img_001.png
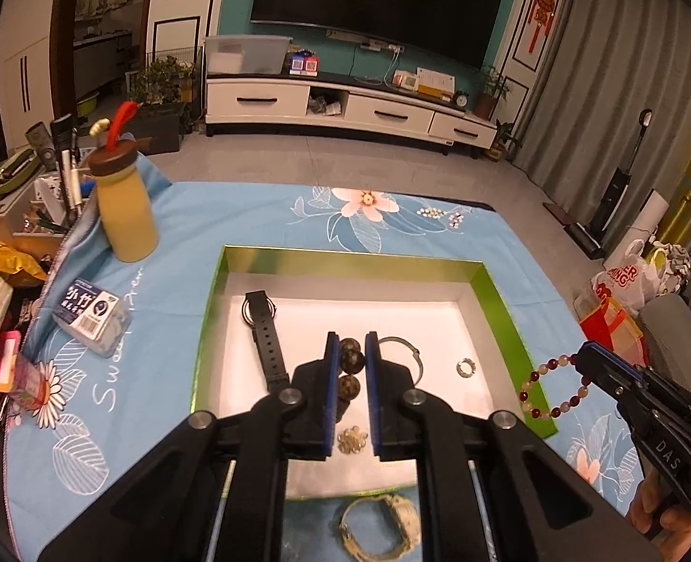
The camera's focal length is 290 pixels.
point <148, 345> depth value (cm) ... 24
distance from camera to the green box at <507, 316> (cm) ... 26
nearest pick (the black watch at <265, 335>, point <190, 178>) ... black watch at <265, 335>
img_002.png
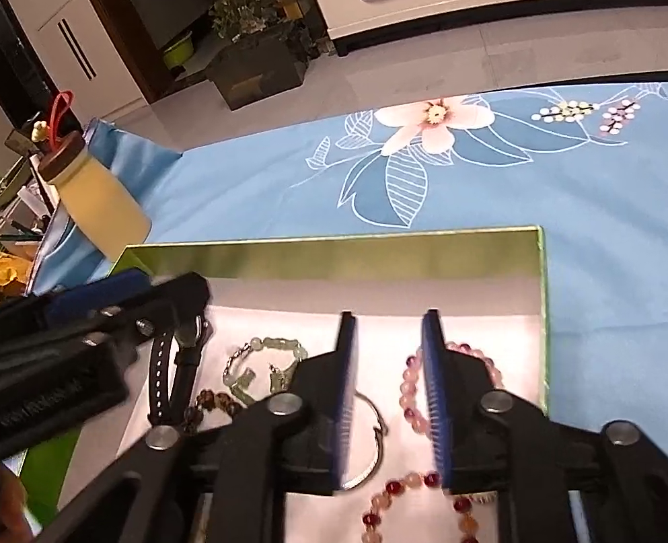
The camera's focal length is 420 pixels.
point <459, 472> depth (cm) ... 7
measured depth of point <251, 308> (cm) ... 29
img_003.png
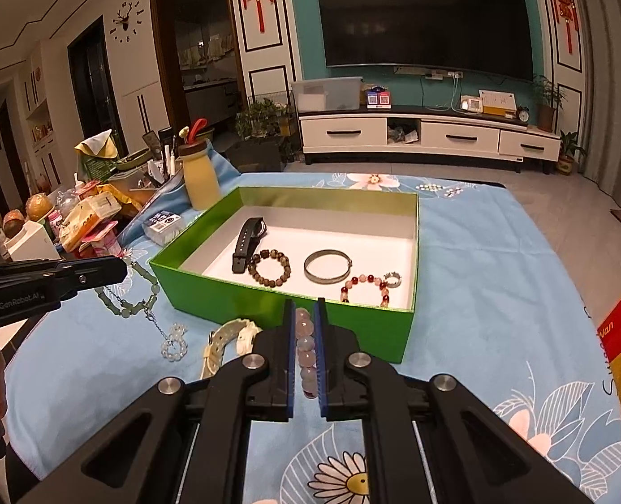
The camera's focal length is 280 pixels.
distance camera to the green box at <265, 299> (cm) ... 23
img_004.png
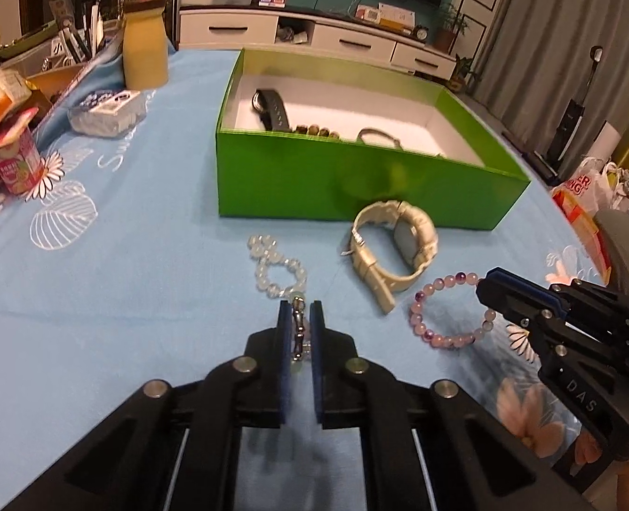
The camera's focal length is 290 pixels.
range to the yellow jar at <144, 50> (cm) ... 26
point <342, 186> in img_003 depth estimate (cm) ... 56
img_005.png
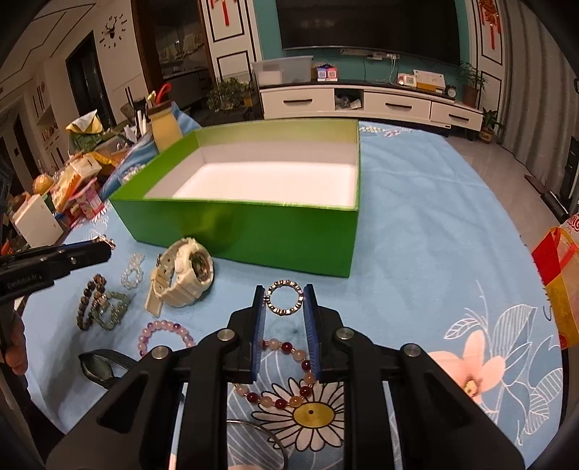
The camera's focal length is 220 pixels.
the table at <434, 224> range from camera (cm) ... 21
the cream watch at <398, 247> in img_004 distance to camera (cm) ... 22
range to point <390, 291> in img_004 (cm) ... 20
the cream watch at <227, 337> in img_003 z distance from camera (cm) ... 27
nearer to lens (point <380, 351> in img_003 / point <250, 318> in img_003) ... point <380, 351> in img_003
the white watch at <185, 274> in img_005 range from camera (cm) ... 16
